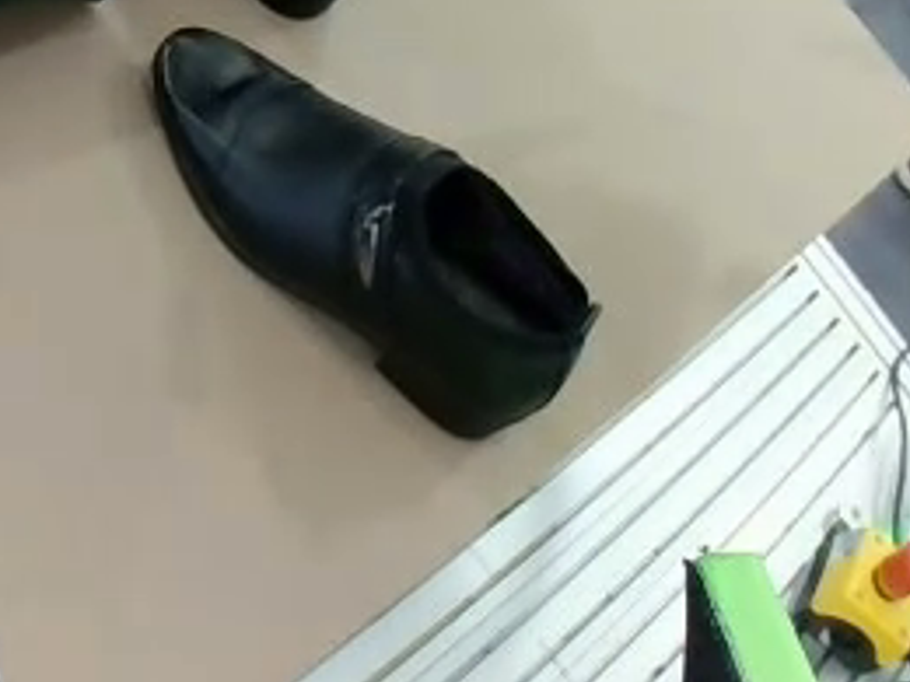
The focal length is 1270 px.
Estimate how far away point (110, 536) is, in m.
0.55
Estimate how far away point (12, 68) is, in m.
0.65
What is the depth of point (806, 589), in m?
0.89
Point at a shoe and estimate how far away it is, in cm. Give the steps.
Position in the image: (362, 218)
Endpoints: (162, 49), (562, 384)
Size in pixels = √((562 − 162)² + (384 − 49)²) = 522 px
Real size ≈ 27.4 cm
Depth = focal length × real size / size in pixels = 1270 × 27.4 / 522 = 66.7 cm
